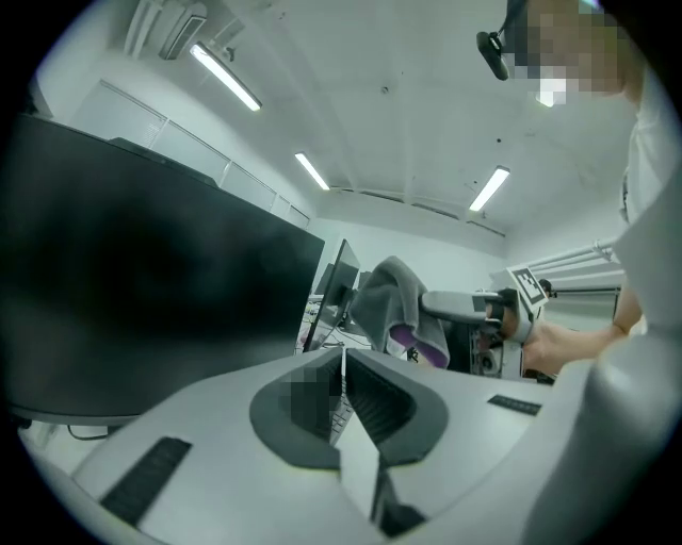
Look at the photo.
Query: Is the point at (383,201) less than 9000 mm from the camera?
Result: yes
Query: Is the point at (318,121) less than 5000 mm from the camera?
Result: yes
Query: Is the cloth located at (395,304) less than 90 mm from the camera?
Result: no
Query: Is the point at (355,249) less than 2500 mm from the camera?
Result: no
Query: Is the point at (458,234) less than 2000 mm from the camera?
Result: no
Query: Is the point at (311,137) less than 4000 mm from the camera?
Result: yes
